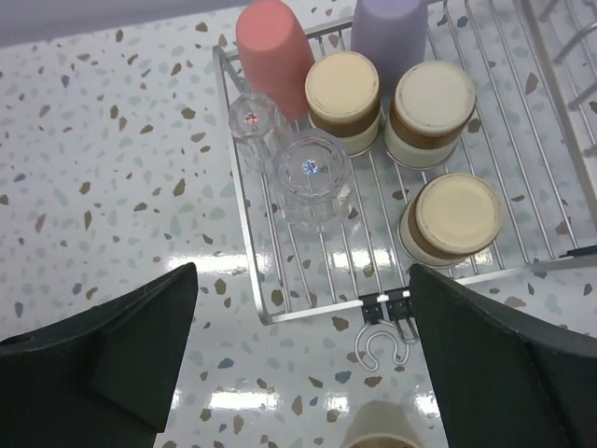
Suppose the gripper picks items starting from the bottom of the frame and working up. Which of the coral-red cup at <274, 50> or the beige cup at <380, 425> does it pick second? Answer: the coral-red cup
If the beige cup at <380, 425> were pushed directly away from the coral-red cup at <274, 50>, would it move to the left or right in the image? Answer: right
With x increasing to the right across the image, is the x-coordinate of the coral-red cup at <274, 50> greater than that of the beige cup at <380, 425>? Answer: no
